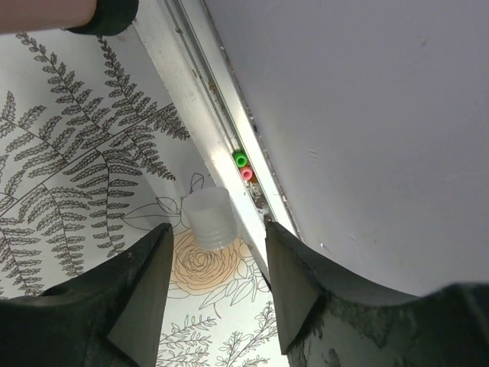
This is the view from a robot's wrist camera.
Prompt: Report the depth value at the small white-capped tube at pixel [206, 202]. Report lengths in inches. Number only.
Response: 5.4

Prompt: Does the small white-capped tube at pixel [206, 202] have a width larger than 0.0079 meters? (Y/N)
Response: Y

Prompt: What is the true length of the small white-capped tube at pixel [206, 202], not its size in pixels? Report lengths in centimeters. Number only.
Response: 2.7

